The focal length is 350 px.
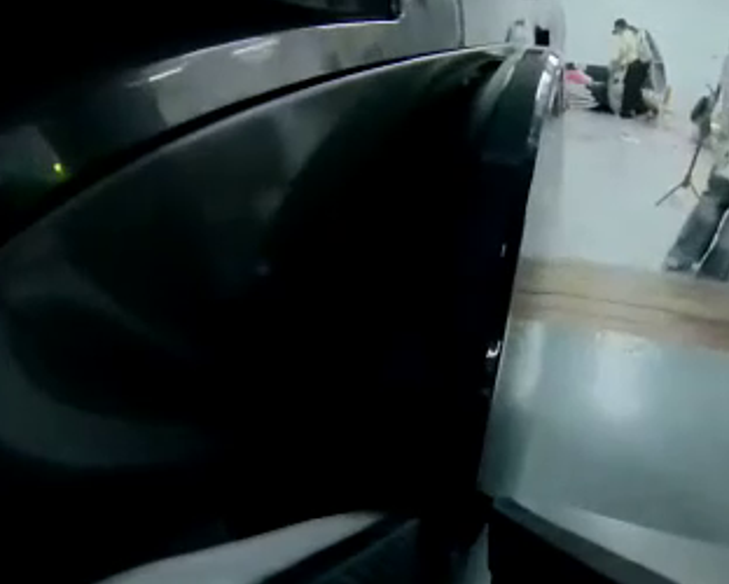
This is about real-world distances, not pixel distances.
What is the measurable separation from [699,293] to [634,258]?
42.4 centimetres

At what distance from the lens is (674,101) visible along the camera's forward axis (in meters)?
2.830

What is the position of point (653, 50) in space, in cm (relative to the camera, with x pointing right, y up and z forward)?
(306.0, 295.5, 279.2)

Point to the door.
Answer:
(178, 344)

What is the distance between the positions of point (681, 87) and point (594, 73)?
1.119m

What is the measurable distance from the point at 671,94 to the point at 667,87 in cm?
10.0

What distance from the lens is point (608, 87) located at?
341.2 cm

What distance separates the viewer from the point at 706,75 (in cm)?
246.8

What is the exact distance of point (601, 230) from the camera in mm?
1669

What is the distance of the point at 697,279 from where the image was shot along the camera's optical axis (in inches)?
44.01

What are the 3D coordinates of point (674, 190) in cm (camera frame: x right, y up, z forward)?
(209.1, 79.1, 183.0)

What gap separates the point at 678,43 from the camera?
2587mm

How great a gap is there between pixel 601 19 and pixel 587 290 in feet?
14.729

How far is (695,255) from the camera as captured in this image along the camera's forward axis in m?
1.367

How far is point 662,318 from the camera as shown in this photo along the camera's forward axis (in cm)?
99.3
